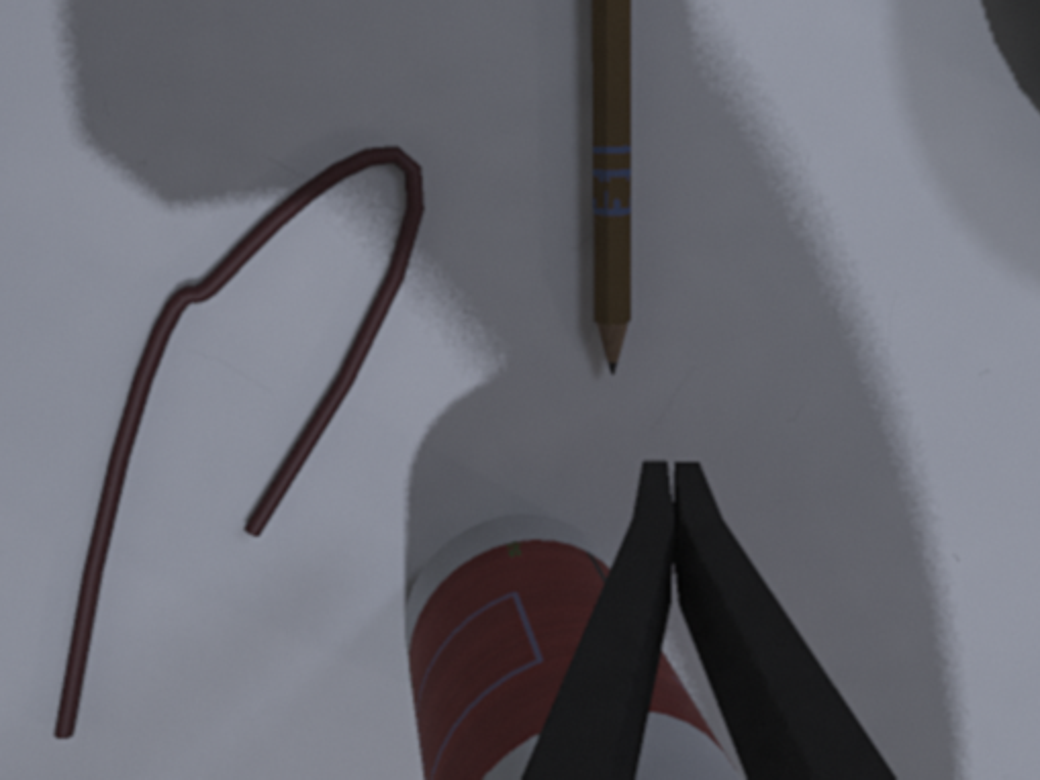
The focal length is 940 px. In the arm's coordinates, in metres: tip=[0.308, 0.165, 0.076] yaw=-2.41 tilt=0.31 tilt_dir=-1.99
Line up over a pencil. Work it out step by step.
Pencil: pixel (611, 70)
Where the gripper would land: (553, 367)
Offset right in the picture ≈ 0.012 m
Offset up in the picture ≈ 0.073 m
Picture right, in the arm's axes = (cos(yaw), sin(yaw)) = (cos(-2.41), sin(-2.41)) = (-0.744, -0.668)
Picture up, in the arm's axes = (-sin(yaw), cos(yaw)) = (0.668, -0.744)
Move = offset right × picture right + offset up × picture up = 0.012 × (-0.744, -0.668) + 0.073 × (0.668, -0.744) = (0.040, -0.062) m
Target = tip + move = (0.308, 0.165) + (0.040, -0.062) = (0.348, 0.103) m
Length of the move = √(0.040² + (-0.062)²) = 0.074 m
Lined up to begin with (within 0.02 m)? 0.074 ≥ 0.02, so no
